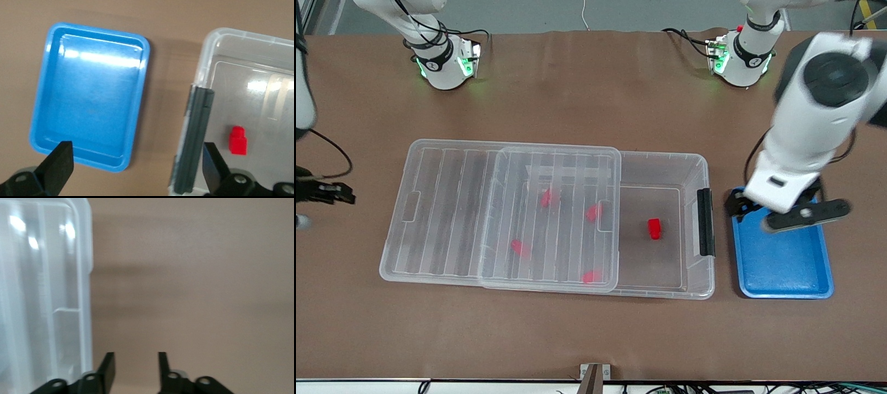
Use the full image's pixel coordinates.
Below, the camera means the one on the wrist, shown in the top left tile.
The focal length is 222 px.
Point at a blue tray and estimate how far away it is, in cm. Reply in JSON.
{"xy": [90, 94], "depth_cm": 55.7}
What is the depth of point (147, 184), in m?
0.53
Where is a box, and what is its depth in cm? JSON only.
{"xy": [218, 43], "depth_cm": 37.0}
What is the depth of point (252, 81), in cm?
50.1
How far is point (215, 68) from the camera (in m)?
0.51
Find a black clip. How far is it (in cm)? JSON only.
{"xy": [195, 143], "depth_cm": 35.6}
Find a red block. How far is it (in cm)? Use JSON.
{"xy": [237, 139], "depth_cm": 46.4}
